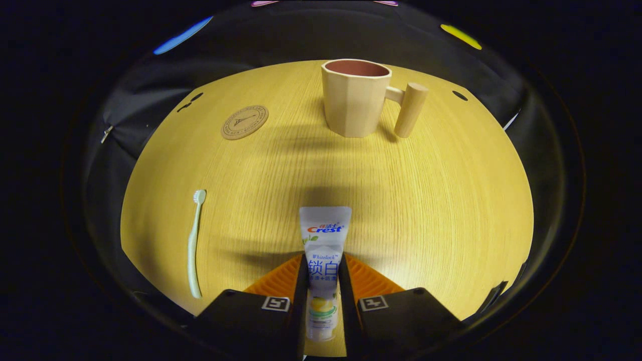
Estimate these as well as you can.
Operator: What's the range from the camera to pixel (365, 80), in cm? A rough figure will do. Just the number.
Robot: 11
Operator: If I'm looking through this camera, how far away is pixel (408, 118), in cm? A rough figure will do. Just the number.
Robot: 14
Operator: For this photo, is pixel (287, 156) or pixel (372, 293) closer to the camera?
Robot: pixel (372, 293)
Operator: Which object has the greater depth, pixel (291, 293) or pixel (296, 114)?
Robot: pixel (296, 114)
